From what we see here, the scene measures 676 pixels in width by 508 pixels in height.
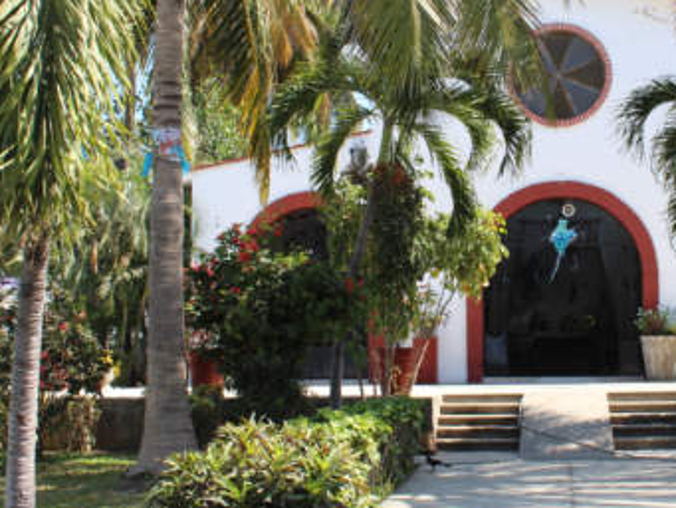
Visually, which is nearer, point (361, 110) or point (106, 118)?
point (106, 118)

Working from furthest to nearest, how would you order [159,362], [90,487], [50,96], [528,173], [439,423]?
[528,173] > [439,423] > [90,487] > [159,362] > [50,96]

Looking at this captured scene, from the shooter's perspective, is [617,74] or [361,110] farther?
[617,74]

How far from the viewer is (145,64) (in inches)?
492

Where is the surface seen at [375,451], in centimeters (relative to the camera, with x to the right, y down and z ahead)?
(33, 168, 930)

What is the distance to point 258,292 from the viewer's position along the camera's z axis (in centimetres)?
1145

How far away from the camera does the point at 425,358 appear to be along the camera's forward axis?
719 inches

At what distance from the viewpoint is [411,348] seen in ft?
52.7

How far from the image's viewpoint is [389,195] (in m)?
12.8

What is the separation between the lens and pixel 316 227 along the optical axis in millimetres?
19497

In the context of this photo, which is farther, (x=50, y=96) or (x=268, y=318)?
(x=268, y=318)

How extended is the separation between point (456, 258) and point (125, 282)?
358 inches

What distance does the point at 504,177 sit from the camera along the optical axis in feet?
61.3

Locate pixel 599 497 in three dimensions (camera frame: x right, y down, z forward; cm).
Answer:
(258, 240, 1051)

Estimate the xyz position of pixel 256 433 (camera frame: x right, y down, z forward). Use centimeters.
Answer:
(-53, 121, 744)

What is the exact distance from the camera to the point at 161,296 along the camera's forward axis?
998 cm

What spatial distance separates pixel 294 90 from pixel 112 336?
35.5 feet

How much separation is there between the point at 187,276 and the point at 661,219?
933cm

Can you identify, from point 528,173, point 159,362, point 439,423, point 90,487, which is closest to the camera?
point 159,362

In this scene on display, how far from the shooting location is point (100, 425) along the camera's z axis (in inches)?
615

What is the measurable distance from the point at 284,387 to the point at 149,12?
430 cm

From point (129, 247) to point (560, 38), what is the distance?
942 centimetres

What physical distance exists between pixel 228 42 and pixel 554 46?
9012 millimetres
